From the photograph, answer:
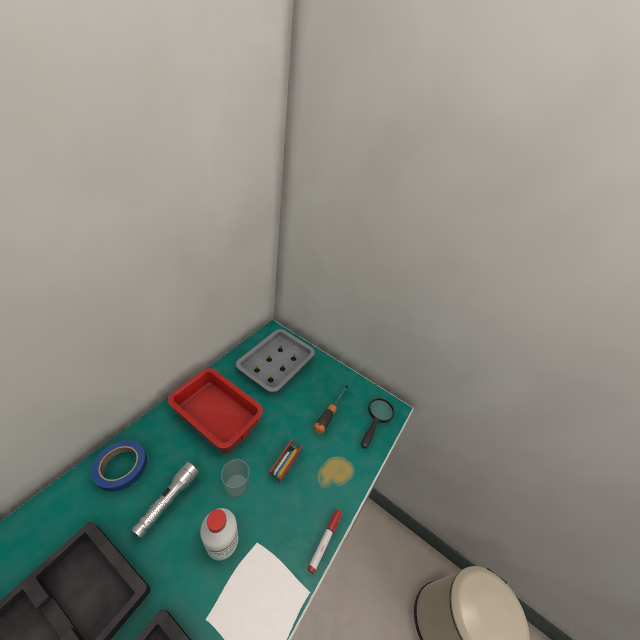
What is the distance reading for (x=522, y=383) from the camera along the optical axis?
780 mm

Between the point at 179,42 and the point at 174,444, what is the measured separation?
0.863m

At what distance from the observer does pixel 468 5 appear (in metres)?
0.504

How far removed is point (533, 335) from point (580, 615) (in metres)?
1.170

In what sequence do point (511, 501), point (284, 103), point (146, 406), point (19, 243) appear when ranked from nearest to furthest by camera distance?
point (19, 243) < point (284, 103) < point (146, 406) < point (511, 501)

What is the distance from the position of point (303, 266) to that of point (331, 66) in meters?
0.515

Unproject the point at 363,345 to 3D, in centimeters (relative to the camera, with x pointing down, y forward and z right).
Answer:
(8.6, 103.8, 14.7)

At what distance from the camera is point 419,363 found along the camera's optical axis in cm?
93.9

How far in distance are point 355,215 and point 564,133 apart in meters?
0.434

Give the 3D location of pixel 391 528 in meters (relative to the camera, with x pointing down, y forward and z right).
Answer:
(0.988, 1.460, 0.339)

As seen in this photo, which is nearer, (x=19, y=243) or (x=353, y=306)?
(x=19, y=243)

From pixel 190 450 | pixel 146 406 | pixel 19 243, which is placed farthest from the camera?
pixel 146 406

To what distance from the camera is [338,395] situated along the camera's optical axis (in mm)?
1008

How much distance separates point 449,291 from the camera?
2.521 ft

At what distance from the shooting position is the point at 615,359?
0.636 meters

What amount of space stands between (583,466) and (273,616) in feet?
2.702

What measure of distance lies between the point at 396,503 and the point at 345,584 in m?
0.383

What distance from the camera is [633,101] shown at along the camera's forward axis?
0.457 m

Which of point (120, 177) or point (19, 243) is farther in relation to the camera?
point (120, 177)

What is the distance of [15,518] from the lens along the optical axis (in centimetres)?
66.0

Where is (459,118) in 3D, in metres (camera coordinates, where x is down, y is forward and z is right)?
(-0.382, 0.584, 0.264)

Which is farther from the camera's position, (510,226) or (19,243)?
(510,226)

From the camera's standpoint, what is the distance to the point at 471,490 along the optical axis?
1.093 meters
